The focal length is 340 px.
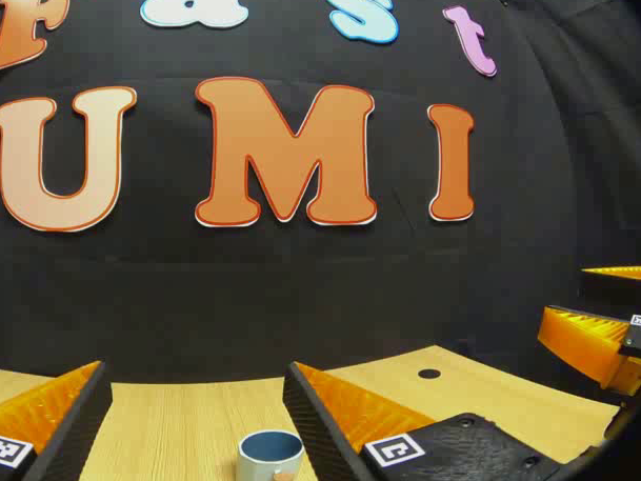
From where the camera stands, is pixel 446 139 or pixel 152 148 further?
pixel 446 139

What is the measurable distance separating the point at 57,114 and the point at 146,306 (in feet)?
1.413

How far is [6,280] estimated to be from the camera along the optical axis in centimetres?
40.7

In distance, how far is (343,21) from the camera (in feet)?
1.972

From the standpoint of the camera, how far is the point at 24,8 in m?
0.324

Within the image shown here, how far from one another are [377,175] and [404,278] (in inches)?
9.83

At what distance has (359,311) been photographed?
683mm

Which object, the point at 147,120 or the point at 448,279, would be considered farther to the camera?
the point at 448,279

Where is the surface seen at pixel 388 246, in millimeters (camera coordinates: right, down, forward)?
(144, 16, 694)

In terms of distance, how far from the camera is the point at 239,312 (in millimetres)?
592

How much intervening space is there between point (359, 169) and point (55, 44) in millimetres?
651

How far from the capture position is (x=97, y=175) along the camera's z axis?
1.470 feet

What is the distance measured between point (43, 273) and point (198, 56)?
538 mm

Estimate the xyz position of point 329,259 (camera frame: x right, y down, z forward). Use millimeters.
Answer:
(19, 41, 649)

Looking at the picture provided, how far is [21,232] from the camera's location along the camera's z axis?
1.353ft

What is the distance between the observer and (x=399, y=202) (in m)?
0.699

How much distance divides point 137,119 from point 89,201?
18.3cm

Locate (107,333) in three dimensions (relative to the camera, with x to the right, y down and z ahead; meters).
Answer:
(-0.366, 0.201, 0.498)

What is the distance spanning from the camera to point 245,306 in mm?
595

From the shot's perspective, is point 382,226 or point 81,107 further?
point 382,226

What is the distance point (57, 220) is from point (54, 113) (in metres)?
0.223
